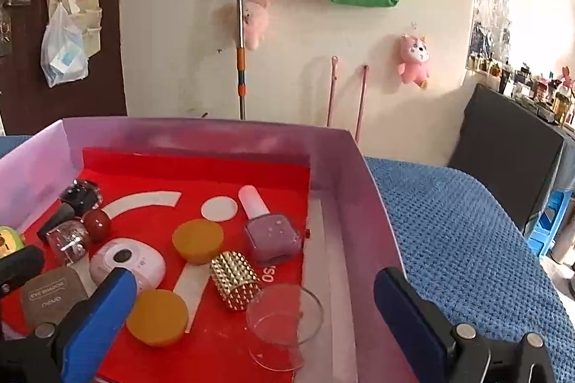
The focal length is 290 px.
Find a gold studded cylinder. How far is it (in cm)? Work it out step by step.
Location: (235, 279)
Opposite edges: (218, 291), (253, 268)
Apparent size = sqrt((253 - 218)**2 + (291 - 268)**2) = 42 px
True size ~ 2.5 cm
Depth = focal length * true size / apparent size = 290 * 2.5 / 42 = 17.3 cm
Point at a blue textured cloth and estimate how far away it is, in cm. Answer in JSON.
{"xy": [456, 237], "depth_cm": 22.8}
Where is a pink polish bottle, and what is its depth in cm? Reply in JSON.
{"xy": [270, 232], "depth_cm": 20.4}
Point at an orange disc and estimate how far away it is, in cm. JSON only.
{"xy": [158, 317], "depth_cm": 14.6}
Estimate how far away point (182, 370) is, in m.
0.133
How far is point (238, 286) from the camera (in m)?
0.159
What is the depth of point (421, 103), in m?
1.206
